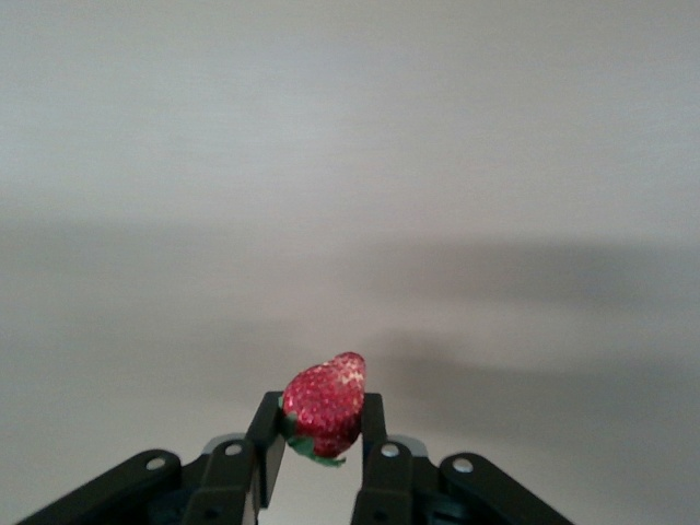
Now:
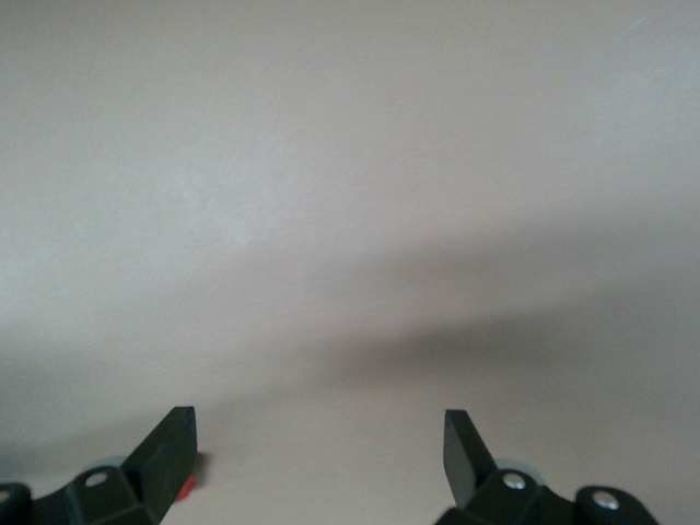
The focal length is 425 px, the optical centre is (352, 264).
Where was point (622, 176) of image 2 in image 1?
[490, 144]
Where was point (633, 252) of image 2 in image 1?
[477, 253]
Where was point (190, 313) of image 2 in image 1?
out of view
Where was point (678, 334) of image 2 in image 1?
[505, 377]
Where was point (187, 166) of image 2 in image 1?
out of view
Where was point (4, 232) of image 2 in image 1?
out of view
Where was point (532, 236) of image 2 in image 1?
[349, 193]
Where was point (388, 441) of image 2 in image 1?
[133, 391]
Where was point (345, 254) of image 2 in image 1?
[120, 151]
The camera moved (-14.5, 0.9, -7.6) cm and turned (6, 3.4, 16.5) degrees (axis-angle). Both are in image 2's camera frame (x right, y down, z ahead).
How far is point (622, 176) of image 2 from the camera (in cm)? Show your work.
Match in image 1: (490, 144)
Lens distortion: small
Without the rotation = (490, 144) rotated by (-6, -3.4, -16.5) degrees = (428, 163)
Parallax in x = 428 − 622 = -194 px
Pixels from centre = 428 − 352 = 76 px
Depth = (focal length × move right − pixels from centre × move ahead) / parallax = (425 × (-14.5) − 76 × (-7.6)) / (-194) = (-6162.5 − (-577.6)) / (-194) = -5584.9 / (-194) = 28.8 cm
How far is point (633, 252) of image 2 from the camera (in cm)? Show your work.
Match in image 1: (477, 253)
Lens distortion: small
Without the rotation = (477, 253) rotated by (-6, -3.4, -16.5) degrees = (448, 266)
Parallax in x = 448 − 633 = -185 px
Pixels from centre = 448 − 352 = 96 px
Depth = (focal length × move right − pixels from centre × move ahead) / parallax = (425 × (-14.5) − 96 × (-7.6)) / (-185) = (-6162.5 − (-729.6)) / (-185) = -5432.9 / (-185) = 29.4 cm
